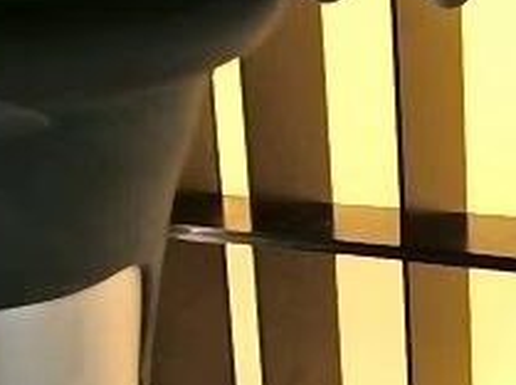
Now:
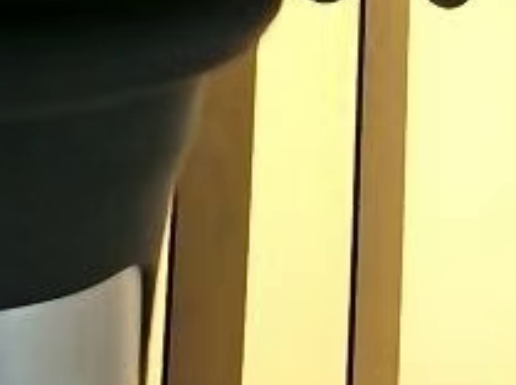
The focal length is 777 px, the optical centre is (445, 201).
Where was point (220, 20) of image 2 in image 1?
on the gripper
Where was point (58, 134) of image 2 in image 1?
on the gripper
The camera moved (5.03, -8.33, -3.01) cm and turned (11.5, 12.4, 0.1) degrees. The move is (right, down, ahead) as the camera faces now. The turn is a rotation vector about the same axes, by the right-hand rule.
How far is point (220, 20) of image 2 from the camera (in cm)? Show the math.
In image 1: it moves with the camera, so can't triangulate
Estimated depth ≈ 6.0 cm
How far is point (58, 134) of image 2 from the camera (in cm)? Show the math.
In image 1: it moves with the camera, so can't triangulate
Estimated depth ≈ 5.3 cm
